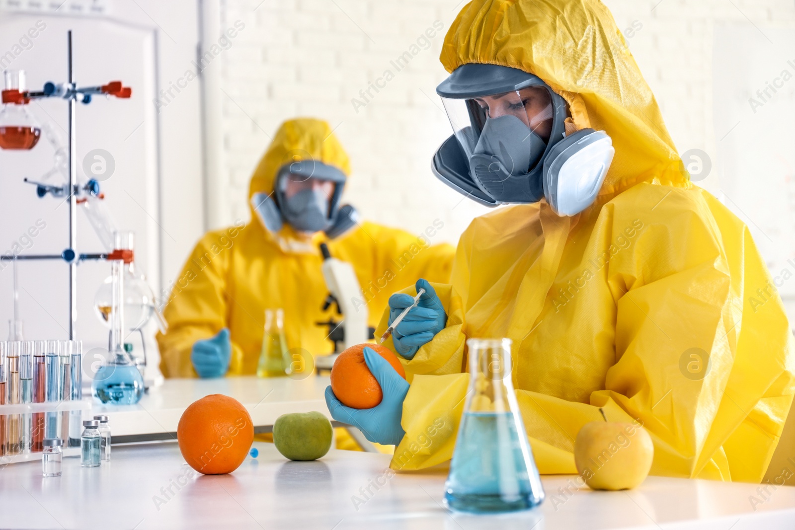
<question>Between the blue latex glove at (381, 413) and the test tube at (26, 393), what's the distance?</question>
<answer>It's about 1.5 ft.</answer>
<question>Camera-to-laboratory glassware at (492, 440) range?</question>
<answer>That's 4.1 ft.</answer>
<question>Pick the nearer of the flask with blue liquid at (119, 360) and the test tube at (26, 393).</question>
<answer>The test tube is closer to the camera.</answer>
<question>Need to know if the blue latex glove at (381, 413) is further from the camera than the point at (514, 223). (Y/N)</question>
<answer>N</answer>
